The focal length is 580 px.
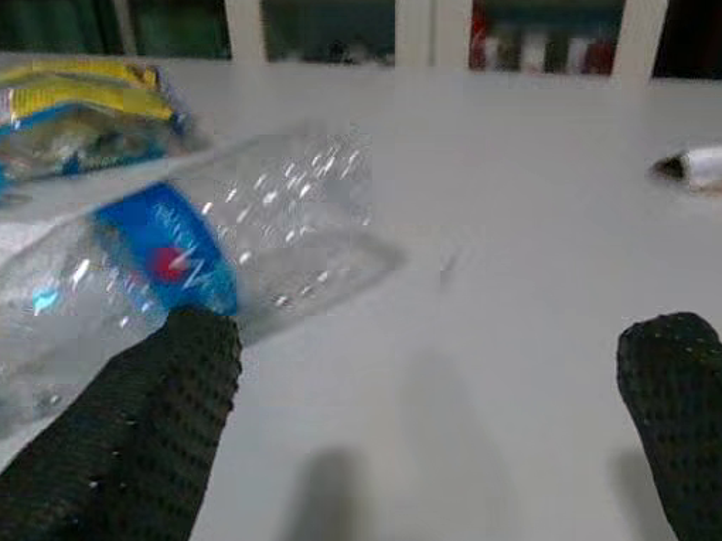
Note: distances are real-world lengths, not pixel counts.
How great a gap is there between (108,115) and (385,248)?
0.197 metres

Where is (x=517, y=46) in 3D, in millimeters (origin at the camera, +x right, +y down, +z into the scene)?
(261, -374, 945)

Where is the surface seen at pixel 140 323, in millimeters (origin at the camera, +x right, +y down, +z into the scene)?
(-66, 16, 176)

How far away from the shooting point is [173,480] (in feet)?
0.239

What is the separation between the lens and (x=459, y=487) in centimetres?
14.1

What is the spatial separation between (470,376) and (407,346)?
0.085ft

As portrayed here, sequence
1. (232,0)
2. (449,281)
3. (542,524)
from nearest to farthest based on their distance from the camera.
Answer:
(542,524) → (449,281) → (232,0)

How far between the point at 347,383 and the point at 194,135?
0.827ft

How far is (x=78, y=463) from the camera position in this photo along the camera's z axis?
60 mm

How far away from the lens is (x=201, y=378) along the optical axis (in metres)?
0.083

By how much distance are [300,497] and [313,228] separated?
0.093 m

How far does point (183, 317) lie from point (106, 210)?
0.108 meters

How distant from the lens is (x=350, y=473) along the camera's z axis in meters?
0.147

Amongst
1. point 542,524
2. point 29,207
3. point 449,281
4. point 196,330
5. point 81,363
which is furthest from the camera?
point 29,207

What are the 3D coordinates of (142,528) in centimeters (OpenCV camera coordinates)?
(-2.5, 2.9, 6.5)

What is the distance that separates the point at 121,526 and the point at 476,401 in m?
0.122

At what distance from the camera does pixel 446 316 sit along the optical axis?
208 millimetres

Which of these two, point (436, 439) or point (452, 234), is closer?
point (436, 439)

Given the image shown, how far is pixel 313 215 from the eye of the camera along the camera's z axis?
0.659 feet

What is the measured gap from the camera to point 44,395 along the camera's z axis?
0.537ft

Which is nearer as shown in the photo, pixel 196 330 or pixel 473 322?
pixel 196 330

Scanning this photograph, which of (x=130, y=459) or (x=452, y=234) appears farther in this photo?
(x=452, y=234)

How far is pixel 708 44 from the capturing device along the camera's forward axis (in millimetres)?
882
